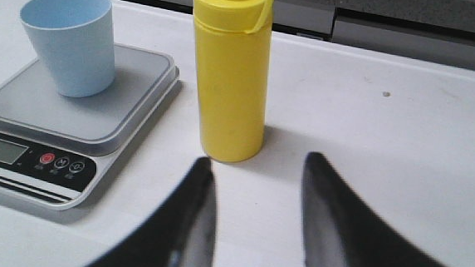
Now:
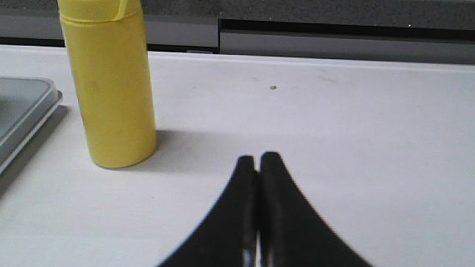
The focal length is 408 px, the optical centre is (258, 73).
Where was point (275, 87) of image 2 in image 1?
[388, 94]
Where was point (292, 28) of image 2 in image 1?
[417, 26]
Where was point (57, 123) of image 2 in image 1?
[173, 98]
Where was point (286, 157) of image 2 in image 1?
[395, 185]
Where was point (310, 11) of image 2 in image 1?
[444, 13]
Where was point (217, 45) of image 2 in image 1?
[329, 32]
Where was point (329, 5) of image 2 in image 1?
[468, 10]
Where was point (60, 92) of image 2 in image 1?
[177, 68]
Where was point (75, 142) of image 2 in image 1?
[188, 124]
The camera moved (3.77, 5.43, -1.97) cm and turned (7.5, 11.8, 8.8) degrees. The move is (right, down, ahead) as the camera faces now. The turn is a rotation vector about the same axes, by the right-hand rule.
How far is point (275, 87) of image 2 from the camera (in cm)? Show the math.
Match in image 1: (388, 94)
Lens distortion: small
With the camera's turn undone = (388, 94) rotated by (-7.5, -11.8, -8.8) degrees = (307, 133)
Parallax in y = 133 - 87 = 46 px
Pixels from centre = 133 - 73 = 60 px
Depth = (focal length * move down - pixels from centre * move ahead) / parallax = (408 * 5.43 - 60 * (-1.97)) / 46 = (2215.44 - (-118.2)) / 46 = 2333.64 / 46 = 50.7 cm
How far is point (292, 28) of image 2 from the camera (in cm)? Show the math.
Match in image 1: (417, 26)
Lens distortion: small
With the camera's turn undone = (417, 26) rotated by (-7.5, -11.8, -8.8) degrees = (321, 65)
Parallax in y = 65 - 28 = 37 px
Pixels from centre = 65 - 73 = -8 px
Depth = (focal length * move down - pixels from centre * move ahead) / parallax = (408 * 5.43 - (-8) * (-1.97)) / 37 = (2215.44 - 15.76) / 37 = 2199.68 / 37 = 59.5 cm
